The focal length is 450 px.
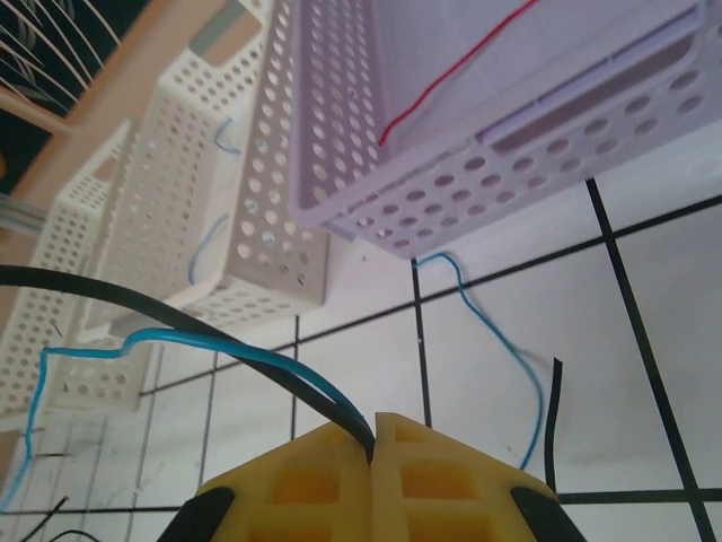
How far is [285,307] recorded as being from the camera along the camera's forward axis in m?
0.29

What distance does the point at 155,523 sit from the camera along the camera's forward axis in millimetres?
346

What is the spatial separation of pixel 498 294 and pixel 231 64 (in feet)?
1.23

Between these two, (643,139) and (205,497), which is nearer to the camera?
(205,497)

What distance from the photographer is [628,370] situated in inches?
6.69

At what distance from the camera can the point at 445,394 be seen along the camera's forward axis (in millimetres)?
218

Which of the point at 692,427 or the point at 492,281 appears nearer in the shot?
the point at 692,427

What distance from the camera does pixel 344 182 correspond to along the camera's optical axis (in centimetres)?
24.4

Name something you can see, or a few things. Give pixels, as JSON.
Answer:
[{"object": "black strand", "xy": [196, 326]}]

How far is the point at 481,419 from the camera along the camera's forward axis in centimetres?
20.2

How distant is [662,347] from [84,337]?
1.241 feet

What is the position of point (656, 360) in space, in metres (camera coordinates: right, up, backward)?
(0.111, -0.032, -0.165)

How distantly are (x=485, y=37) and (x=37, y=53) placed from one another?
0.57 meters

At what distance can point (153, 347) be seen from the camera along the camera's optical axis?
448 millimetres

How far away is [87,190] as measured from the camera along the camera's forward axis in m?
0.63

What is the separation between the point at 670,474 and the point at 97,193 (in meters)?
0.71

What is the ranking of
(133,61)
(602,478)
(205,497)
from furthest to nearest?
1. (133,61)
2. (602,478)
3. (205,497)

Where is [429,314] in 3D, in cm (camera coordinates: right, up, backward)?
(3.7, -2.1, -24.0)
